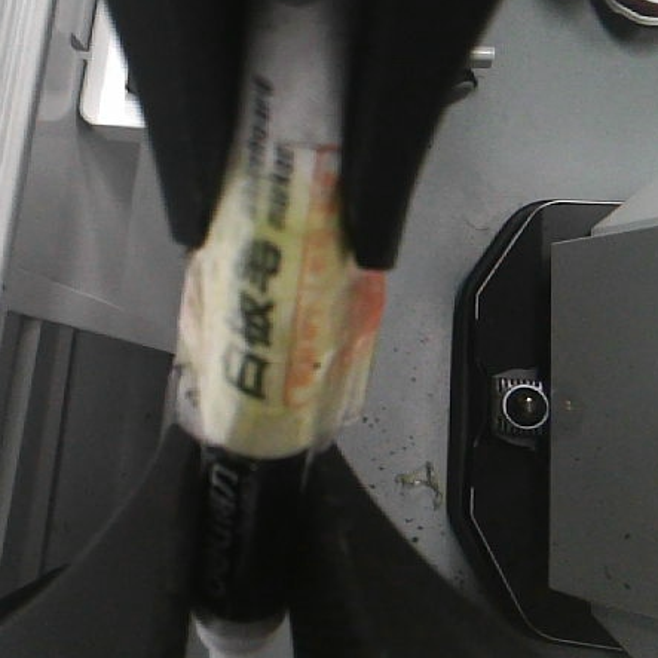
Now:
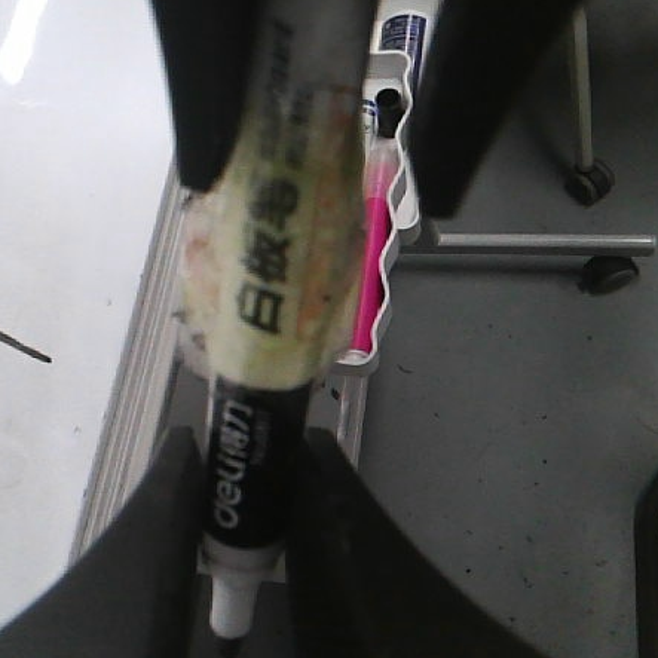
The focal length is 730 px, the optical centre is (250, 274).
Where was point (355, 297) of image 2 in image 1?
moved
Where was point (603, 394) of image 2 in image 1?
[437, 197]
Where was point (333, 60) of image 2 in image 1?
moved
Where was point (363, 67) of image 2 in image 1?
moved
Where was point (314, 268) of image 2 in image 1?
moved
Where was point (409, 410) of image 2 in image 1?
hidden
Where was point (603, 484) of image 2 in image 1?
[431, 275]
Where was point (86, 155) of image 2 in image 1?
out of view
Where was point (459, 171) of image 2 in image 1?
moved
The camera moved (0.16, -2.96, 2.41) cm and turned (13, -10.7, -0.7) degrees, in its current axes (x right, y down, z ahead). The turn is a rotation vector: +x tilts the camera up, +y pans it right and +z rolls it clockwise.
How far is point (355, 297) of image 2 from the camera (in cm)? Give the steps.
Match in image 1: it moved, so can't triangulate
Estimated depth ≈ 10.5 cm
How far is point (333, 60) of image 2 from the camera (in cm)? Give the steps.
Match in image 1: it moved, so can't triangulate
Estimated depth ≈ 8.3 cm
